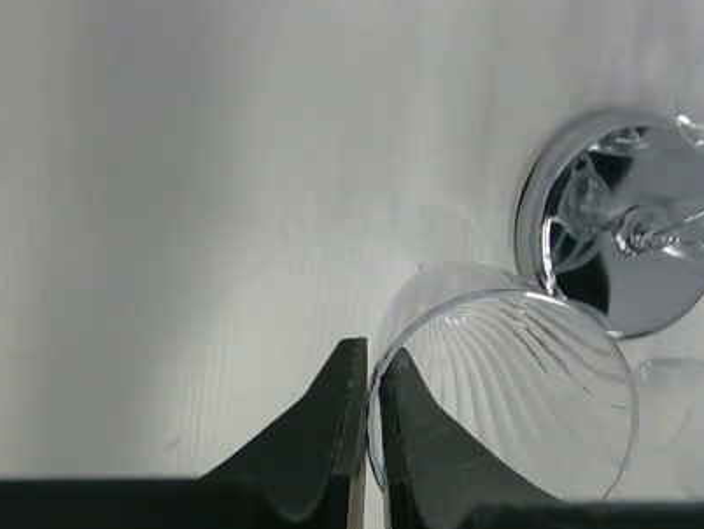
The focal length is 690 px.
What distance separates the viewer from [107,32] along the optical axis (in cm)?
35.9

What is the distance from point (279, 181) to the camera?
15.34 inches

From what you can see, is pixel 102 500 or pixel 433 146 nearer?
pixel 102 500

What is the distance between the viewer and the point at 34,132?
35.9 cm

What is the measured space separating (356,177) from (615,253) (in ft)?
0.558

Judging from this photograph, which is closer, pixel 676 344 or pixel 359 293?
pixel 359 293

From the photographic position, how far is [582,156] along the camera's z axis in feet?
1.350

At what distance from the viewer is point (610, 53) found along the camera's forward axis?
1.386ft

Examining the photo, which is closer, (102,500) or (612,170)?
(102,500)

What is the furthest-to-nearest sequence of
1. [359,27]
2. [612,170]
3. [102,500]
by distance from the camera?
[612,170] > [359,27] > [102,500]

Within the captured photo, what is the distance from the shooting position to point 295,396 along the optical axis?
1.347 feet

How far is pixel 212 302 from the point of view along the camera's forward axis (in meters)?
0.392

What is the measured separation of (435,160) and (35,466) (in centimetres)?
28.8

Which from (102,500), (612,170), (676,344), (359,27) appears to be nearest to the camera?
(102,500)

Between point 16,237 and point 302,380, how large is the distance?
6.92 inches

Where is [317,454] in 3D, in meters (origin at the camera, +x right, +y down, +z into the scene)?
(-0.004, 0.024, 0.087)

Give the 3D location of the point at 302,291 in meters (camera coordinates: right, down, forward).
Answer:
(-0.029, 0.016, 0.402)

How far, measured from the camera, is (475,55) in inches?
15.89

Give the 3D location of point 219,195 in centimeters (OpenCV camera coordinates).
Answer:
(-7.3, -3.8, 38.4)

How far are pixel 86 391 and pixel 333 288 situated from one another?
0.151 meters

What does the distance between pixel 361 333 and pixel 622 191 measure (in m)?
0.183

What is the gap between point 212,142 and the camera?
37.9cm

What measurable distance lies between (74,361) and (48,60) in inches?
6.33
